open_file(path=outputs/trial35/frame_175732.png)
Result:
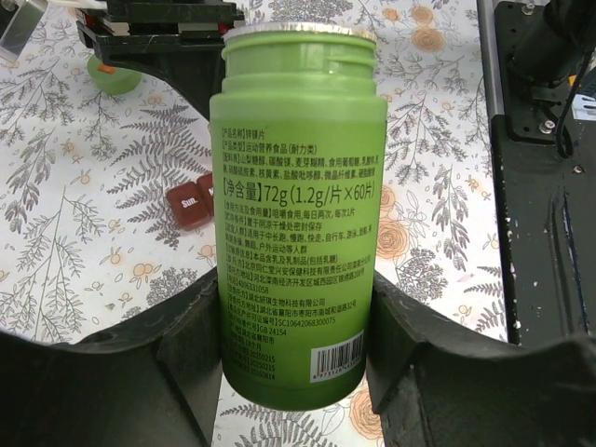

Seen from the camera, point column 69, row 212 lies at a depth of three hundred thirty-one millimetres.
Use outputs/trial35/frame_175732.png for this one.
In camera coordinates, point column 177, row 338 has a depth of eighty-one millimetres.
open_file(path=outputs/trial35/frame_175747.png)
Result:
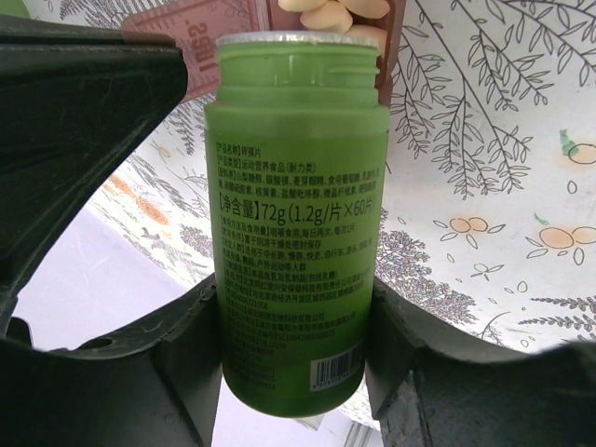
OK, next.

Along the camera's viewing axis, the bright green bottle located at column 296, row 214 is eighty-five millimetres out.
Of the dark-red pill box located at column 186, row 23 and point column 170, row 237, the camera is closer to the dark-red pill box located at column 186, row 23.
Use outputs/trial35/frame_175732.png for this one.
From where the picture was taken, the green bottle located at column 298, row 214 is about eighty-eight millimetres away.
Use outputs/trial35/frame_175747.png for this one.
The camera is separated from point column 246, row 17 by one hundred five millimetres.
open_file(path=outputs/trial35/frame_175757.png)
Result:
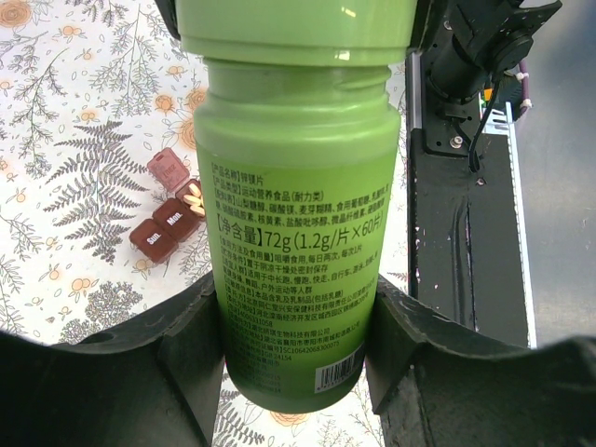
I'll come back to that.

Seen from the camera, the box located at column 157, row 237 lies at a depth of three hundred forty millimetres.
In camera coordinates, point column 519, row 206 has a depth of four hundred fifteen millimetres.
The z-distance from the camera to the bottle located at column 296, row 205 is seventy-five millimetres.
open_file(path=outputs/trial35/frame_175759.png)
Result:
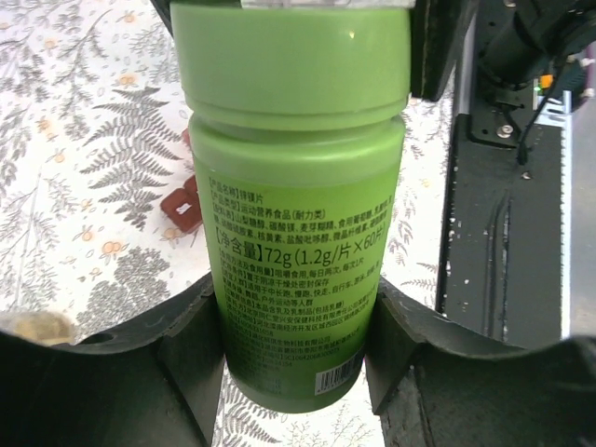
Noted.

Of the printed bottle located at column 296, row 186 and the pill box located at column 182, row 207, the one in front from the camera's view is the printed bottle.
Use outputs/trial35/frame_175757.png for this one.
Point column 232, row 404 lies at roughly three hundred twenty-eight millimetres from the camera.
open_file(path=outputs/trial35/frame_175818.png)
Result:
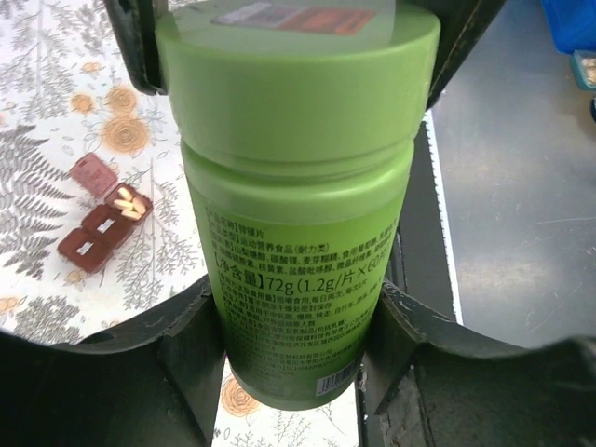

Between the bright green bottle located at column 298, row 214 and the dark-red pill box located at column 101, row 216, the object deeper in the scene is the dark-red pill box.
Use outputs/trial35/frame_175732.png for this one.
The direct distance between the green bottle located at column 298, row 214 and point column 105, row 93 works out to three hundred eighty-two millimetres.
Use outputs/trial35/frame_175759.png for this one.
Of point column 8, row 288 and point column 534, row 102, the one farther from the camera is point column 534, row 102.
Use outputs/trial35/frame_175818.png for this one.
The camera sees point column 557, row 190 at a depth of five hundred two millimetres.
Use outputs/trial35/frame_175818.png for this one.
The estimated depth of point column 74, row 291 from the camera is three hundred thirty-three millimetres.
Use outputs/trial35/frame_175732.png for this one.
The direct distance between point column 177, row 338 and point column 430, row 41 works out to four hundred sixty-four millimetres.
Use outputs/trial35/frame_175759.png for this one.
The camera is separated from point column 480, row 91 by four hundred four millimetres.
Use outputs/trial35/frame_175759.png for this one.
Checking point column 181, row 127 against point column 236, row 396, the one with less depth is point column 236, row 396.
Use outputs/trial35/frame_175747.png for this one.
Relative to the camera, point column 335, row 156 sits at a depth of eighty-one millimetres.
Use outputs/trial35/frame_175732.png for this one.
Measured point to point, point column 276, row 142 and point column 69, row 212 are three hundred twenty-two millimetres apart.
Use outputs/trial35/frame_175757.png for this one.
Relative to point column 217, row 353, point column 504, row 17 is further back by one hundred ninety millimetres.
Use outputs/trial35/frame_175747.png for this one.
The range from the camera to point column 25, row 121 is eighty-one millimetres.
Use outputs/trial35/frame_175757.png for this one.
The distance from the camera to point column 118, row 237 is three hundred fifty-eight millimetres.
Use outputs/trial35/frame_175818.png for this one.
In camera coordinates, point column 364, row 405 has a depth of three hundred sixty-eight millimetres.
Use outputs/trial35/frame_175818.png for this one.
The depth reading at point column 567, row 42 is five hundred sixty-three millimetres.
